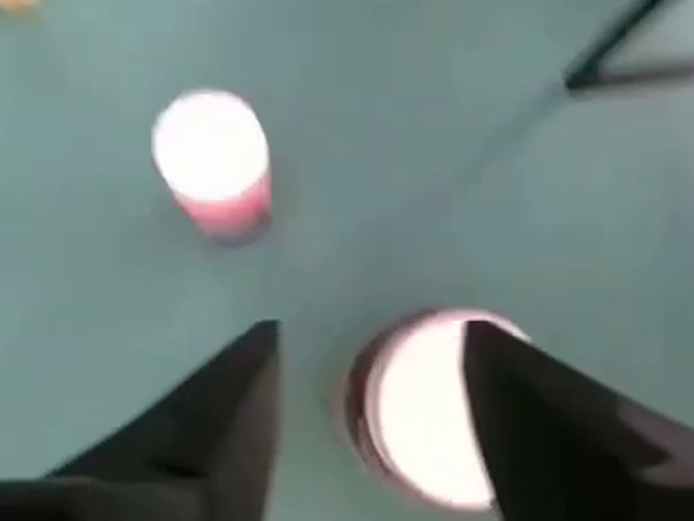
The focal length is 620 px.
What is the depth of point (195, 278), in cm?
27.6
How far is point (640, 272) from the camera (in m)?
0.29
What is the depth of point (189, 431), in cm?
6.6
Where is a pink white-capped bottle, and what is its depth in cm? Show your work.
Position in the image: (215, 159)
Opposite edges: (171, 188), (267, 140)
Span in the image = sqrt((267 - 171)^2 + (188 - 140)^2) = 107 px
True span: about 3.7 cm
Distance = focal length * true span / span in the image = 620 * 3.7 / 107 = 21.4 cm
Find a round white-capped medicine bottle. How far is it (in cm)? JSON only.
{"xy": [425, 408], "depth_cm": 16.1}
